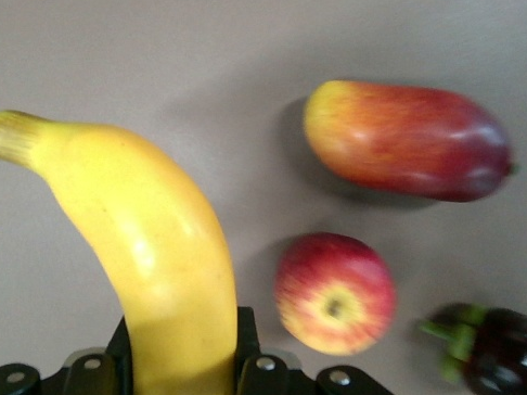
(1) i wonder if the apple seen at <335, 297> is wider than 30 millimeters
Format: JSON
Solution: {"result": true}
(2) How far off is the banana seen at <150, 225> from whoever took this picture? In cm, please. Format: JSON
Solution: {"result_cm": 12.1}
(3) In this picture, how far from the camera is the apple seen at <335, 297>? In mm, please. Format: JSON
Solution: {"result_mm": 236}
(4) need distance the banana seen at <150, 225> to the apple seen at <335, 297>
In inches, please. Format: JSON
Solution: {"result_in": 6.0}
